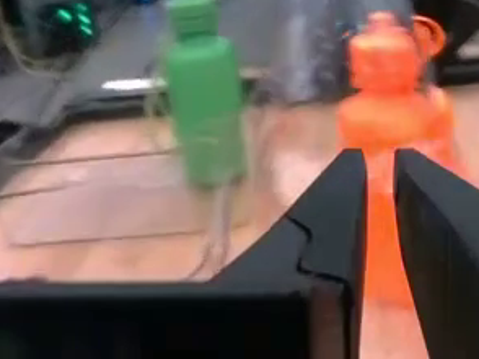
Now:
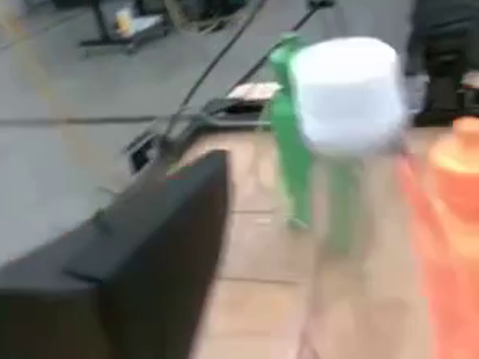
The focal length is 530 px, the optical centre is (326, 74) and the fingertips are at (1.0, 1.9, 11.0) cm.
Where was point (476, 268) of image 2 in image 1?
[393, 124]
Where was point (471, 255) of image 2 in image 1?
[389, 116]
